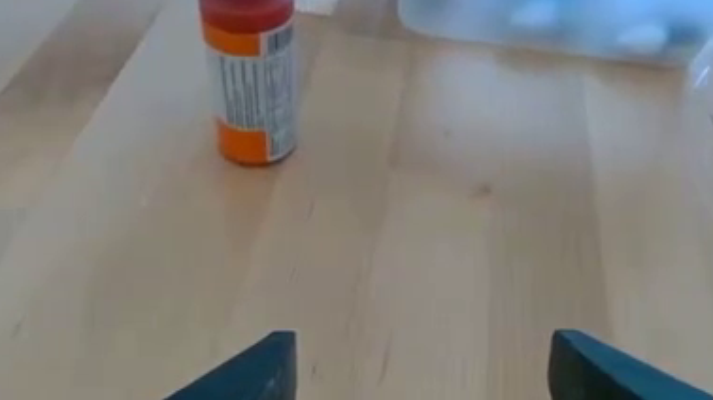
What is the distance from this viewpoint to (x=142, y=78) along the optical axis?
0.313 m

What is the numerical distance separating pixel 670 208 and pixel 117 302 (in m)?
0.244

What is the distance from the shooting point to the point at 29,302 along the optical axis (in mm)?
221

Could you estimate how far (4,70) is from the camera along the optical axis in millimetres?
309

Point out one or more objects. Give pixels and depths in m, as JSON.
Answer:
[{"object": "bottle", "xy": [249, 66], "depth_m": 0.244}]

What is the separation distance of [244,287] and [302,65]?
145 millimetres

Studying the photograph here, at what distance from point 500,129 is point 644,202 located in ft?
0.249

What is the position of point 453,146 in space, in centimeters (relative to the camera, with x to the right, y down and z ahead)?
(4.7, -2.5, 29.9)

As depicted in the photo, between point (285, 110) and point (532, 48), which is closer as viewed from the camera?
point (285, 110)

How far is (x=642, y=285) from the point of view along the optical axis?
25.1 cm

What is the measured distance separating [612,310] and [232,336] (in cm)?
14.9

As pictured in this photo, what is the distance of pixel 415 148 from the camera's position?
0.296m

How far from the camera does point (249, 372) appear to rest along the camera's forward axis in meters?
0.084

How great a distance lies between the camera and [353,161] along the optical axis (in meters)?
0.286

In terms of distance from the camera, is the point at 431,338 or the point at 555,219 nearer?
the point at 431,338

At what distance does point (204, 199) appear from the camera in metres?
0.263

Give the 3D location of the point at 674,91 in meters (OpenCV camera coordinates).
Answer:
(0.176, -0.059, 0.344)

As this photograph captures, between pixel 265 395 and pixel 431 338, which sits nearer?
pixel 265 395
